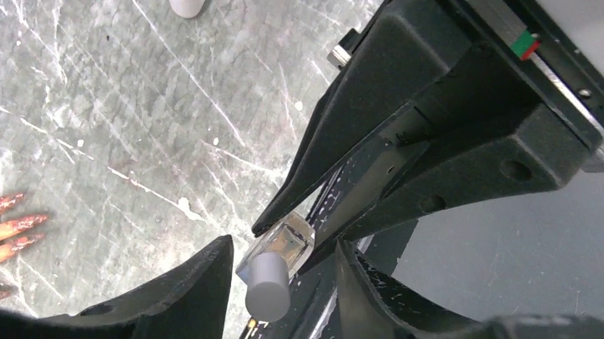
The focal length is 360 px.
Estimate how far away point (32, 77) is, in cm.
37.7
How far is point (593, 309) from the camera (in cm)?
49.3
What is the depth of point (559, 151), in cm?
9.2
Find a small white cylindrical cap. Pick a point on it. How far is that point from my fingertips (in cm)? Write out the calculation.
Where the fingertips would meet: at (285, 244), depth ≈ 14.9 cm
Small white cylindrical cap: at (268, 299), depth ≈ 12.2 cm
Ahead = object depth - fingertip depth = 12.2 - 14.9 = -2.7 cm
Right of the fingertips ≈ -0.5 cm
Down from the fingertips ≈ 1.5 cm
Straight-line distance = √(ahead² + right² + down²) = √((-2.7)² + (-0.5)² + 1.5²) = 3.1 cm
